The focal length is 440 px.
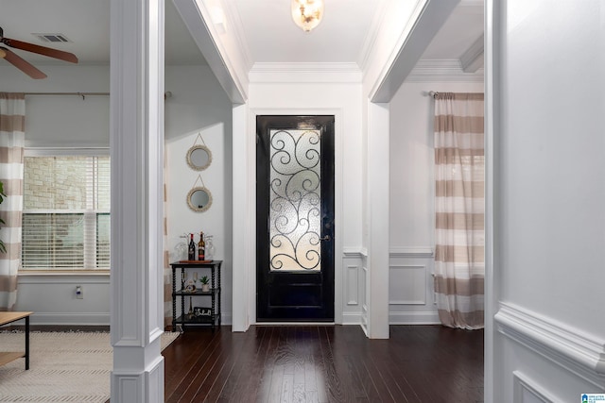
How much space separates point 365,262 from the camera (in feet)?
15.5

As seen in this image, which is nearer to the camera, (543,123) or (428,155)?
(543,123)

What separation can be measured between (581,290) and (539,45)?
0.67 meters

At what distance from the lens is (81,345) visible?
13.8 feet

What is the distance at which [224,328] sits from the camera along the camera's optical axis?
4812 mm

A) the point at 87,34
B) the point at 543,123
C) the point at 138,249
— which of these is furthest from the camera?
the point at 87,34

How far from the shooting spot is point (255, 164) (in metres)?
4.96

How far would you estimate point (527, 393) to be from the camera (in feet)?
4.18

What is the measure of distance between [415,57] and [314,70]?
1.95 m

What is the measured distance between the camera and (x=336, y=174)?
496 cm

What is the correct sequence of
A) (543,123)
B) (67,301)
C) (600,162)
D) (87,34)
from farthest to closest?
(67,301) → (87,34) → (543,123) → (600,162)

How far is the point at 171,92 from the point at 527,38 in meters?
4.40

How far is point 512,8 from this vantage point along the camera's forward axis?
137 cm

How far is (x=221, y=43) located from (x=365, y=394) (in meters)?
2.70

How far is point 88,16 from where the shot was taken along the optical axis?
12.7 feet

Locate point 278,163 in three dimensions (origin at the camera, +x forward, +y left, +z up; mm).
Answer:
(4977, 271, 425)

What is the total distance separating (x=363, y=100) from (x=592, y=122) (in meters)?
3.99

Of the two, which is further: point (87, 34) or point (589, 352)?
point (87, 34)

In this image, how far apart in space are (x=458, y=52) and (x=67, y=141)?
14.5ft

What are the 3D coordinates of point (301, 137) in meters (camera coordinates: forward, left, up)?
(4.99, 0.02, 0.72)

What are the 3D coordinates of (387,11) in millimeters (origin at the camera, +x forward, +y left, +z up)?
(3416, -652, 1465)

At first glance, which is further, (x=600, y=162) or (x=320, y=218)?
(x=320, y=218)

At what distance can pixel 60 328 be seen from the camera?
190 inches
